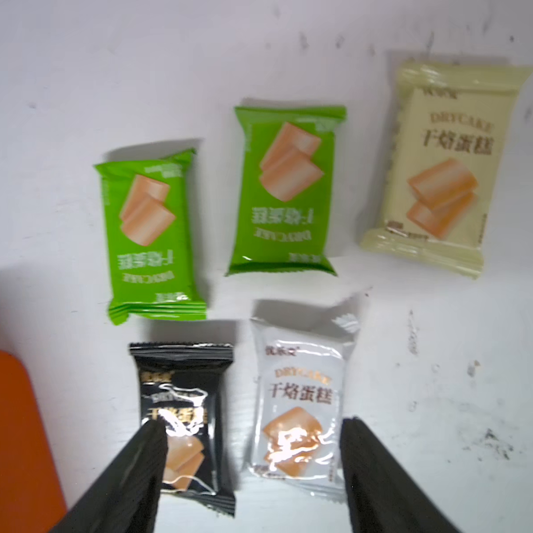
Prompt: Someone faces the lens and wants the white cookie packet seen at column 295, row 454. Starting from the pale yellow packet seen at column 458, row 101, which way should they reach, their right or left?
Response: Right.

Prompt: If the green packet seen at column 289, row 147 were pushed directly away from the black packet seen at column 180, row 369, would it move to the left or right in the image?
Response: Right.

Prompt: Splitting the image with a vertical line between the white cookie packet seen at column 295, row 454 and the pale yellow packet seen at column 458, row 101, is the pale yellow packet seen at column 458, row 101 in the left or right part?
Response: Right.

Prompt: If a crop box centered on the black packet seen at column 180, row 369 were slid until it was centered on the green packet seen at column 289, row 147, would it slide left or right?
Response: Right.

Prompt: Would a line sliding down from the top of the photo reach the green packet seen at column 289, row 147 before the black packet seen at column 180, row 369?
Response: Yes.

